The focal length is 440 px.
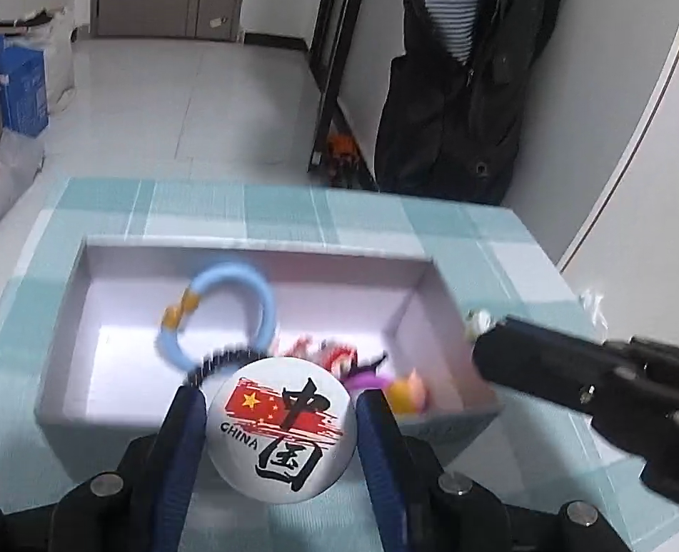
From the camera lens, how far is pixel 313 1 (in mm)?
2123

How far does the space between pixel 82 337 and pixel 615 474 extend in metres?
0.33

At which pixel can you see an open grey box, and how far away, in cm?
(208, 254), 20.5 cm

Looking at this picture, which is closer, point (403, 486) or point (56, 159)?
point (403, 486)

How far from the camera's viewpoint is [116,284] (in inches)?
8.00

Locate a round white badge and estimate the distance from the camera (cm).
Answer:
[280, 436], 11.4 cm

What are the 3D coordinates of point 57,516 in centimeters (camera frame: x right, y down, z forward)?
(-4.9, 4.3, 5.8)

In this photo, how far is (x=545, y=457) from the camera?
0.23 meters

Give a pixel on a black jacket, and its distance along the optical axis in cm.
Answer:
[472,93], 52.2 cm

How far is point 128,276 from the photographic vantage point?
0.20 meters

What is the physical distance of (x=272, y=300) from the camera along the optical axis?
0.22 m

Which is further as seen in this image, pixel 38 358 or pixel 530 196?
pixel 530 196

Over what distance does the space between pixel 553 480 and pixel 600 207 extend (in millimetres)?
375

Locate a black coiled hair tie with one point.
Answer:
(222, 361)

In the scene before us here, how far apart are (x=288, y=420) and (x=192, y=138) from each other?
4.335 ft

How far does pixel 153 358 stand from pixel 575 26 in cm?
61.3

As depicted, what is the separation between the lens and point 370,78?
126.0cm

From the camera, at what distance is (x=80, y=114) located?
1256 millimetres

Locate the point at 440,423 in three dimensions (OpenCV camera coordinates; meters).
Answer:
(0.042, 0.058, 0.166)

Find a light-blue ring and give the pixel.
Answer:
(233, 286)

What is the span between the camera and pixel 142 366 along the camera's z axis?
0.692 ft

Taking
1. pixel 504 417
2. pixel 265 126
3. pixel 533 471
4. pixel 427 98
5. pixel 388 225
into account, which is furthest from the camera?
pixel 265 126
